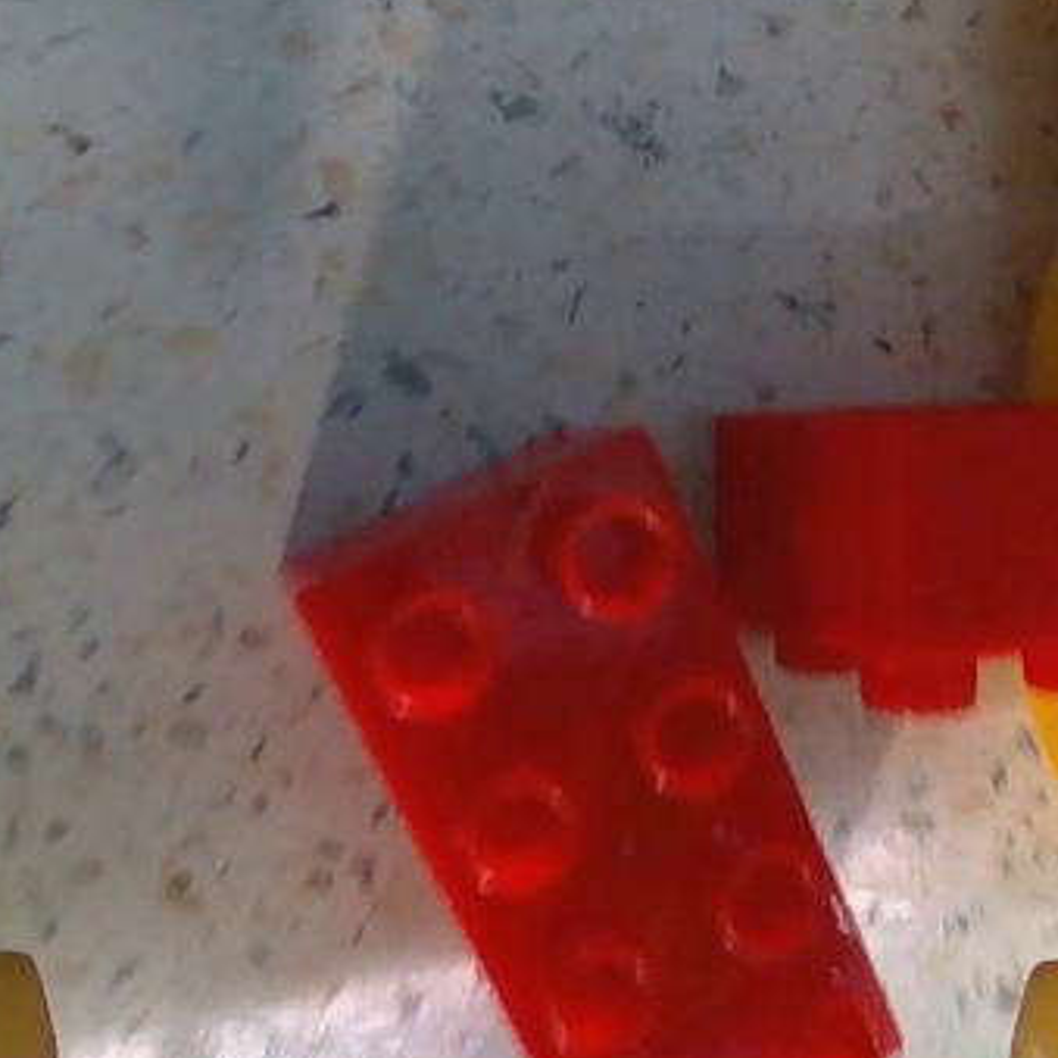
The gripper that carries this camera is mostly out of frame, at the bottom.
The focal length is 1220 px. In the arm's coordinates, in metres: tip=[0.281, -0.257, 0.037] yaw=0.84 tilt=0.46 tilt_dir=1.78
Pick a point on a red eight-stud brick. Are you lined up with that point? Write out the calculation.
Red eight-stud brick: pixel (591, 806)
Where the gripper would land: (511, 997)
Gap right in the image ≈ 0.006 m
Gap up in the image ≈ 0.015 m
Image right, in the arm's axes = (cos(yaw), sin(yaw)) = (cos(0.84), sin(0.84)) = (0.667, 0.745)
Image up, in the arm's axes = (-sin(yaw), cos(yaw)) = (-0.745, 0.667)
Move = gap right · image right + gap up · image up = 0.006 · (0.667, 0.745) + 0.015 · (-0.745, 0.667) = (-0.007, 0.014) m
Target = tip + move = (0.281, -0.257) + (-0.007, 0.014) = (0.274, -0.243) m
Distance to move = √((-0.007)² + 0.014²) = 0.016 m
Lined up (within 0.02 m)? 0.016 < 0.02, so yes
